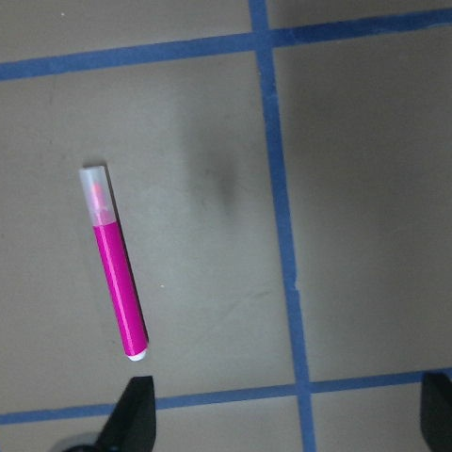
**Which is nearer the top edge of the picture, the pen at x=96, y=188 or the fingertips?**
the pen at x=96, y=188

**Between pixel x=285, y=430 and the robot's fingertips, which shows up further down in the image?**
pixel x=285, y=430

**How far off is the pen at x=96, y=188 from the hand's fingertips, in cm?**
17.3

